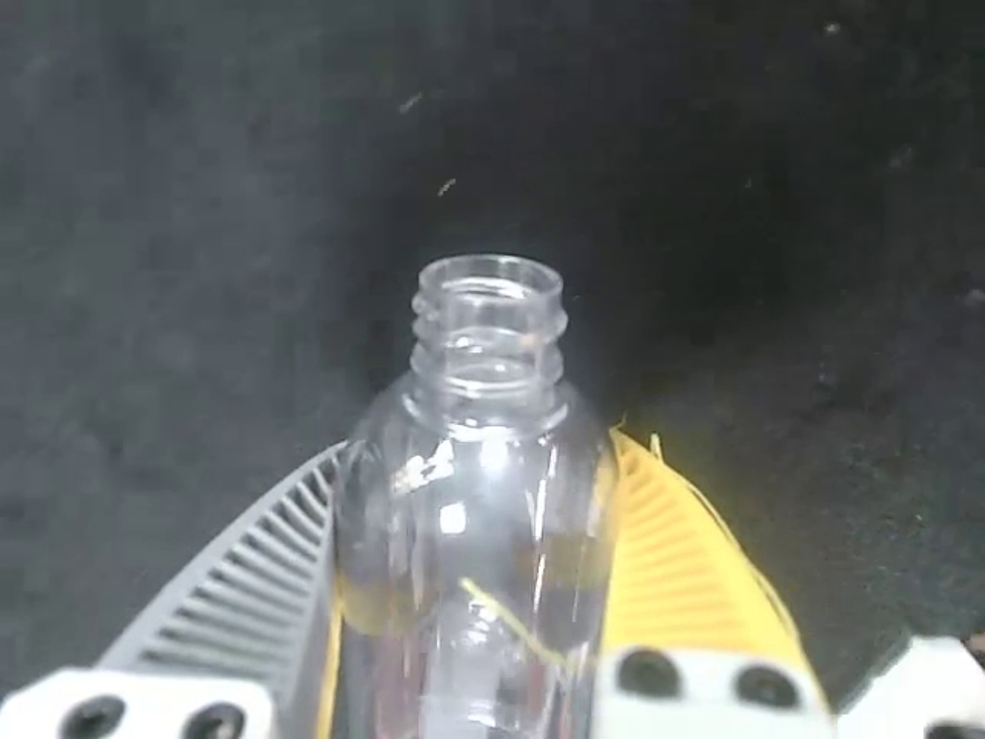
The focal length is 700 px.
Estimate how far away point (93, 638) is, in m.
0.152
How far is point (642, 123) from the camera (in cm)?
10.8
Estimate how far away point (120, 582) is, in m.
0.145
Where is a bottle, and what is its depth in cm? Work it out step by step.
Pixel: (477, 531)
Edge pixels: (339, 497), (610, 497)
Apparent span = 610 - 339 = 271 px
Real span: about 4.1 cm
Distance from the camera = focal length * real span / apparent span = 700 * 4.1 / 271 = 10.6 cm
